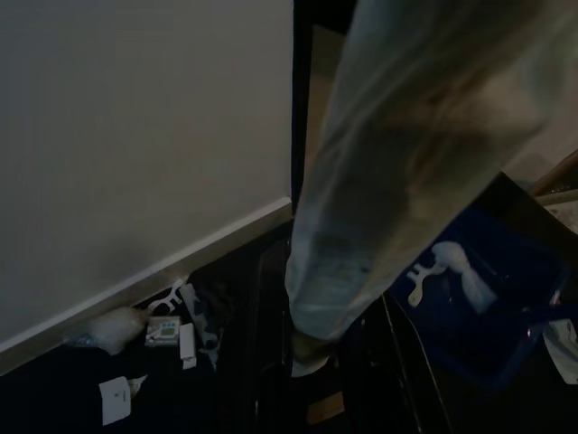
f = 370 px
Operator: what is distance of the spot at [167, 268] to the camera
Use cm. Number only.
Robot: 53.4
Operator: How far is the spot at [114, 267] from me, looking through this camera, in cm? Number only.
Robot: 48.3
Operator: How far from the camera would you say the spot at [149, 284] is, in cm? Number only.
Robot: 53.7
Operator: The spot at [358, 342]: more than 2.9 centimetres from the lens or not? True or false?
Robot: True.
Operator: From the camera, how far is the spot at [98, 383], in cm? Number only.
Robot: 48.9
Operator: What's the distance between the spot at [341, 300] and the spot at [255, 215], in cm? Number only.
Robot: 51.7
